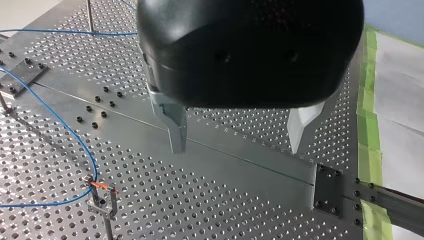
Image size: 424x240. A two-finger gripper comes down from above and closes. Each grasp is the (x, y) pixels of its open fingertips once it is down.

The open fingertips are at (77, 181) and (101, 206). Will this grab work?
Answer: No

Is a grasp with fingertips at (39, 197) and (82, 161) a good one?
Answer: No

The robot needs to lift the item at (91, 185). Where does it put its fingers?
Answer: [[77, 221], [119, 182]]

